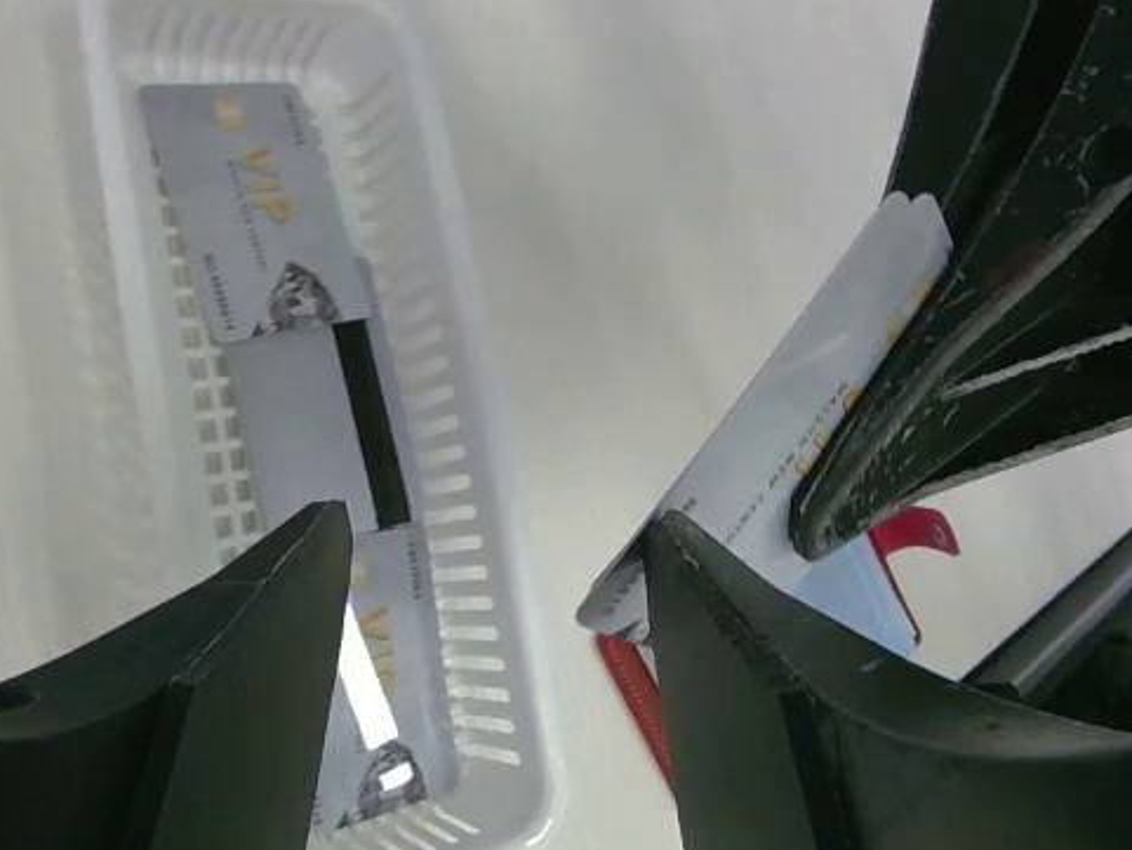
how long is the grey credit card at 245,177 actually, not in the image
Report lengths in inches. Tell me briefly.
Around 3.2 inches, longest side.
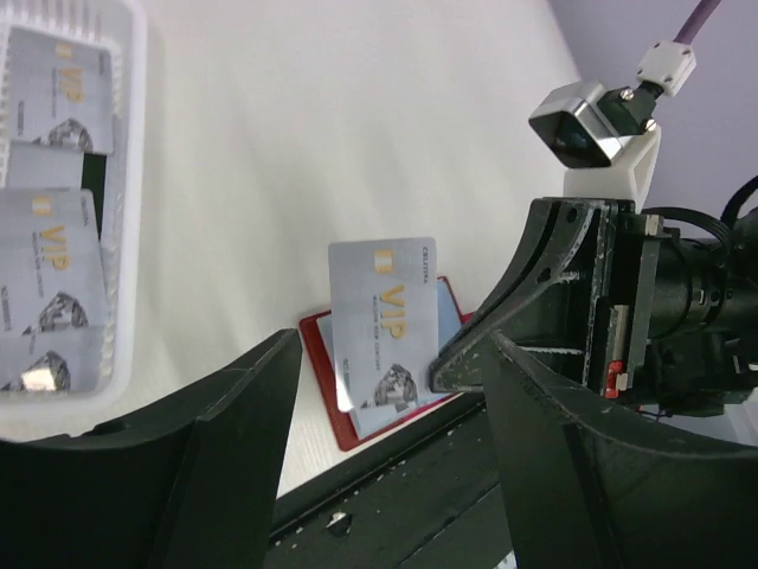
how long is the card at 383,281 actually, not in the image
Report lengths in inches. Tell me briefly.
Around 3.3 inches, longest side.
